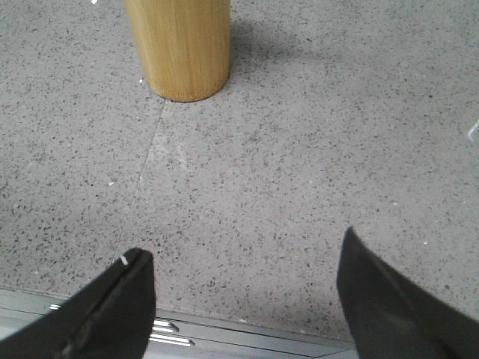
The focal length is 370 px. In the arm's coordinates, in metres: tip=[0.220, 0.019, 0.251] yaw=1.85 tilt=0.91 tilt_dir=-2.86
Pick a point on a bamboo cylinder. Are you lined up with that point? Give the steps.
Bamboo cylinder: pixel (182, 35)
Where the gripper would land if lowered vertically: (248, 336)
Offset right in the picture ≈ -0.044 m
Offset up in the picture ≈ 0.192 m
Picture right, in the arm's axes = (cos(yaw), sin(yaw)) = (cos(1.85), sin(1.85)) = (-0.276, 0.961)
Picture up, in the arm's axes = (-sin(yaw), cos(yaw)) = (-0.961, -0.276)
Move = offset right × picture right + offset up × picture up = -0.044 × (-0.276, 0.961) + 0.192 × (-0.961, -0.276) = (-0.172, -0.095) m
Goal = tip + move = (0.220, 0.019) + (-0.172, -0.095) = (0.048, -0.076) m
Length of the move = √((-0.172)² + (-0.095)²) = 0.196 m
Lined up (within 0.02 m)? 0.196 ≥ 0.02, so no
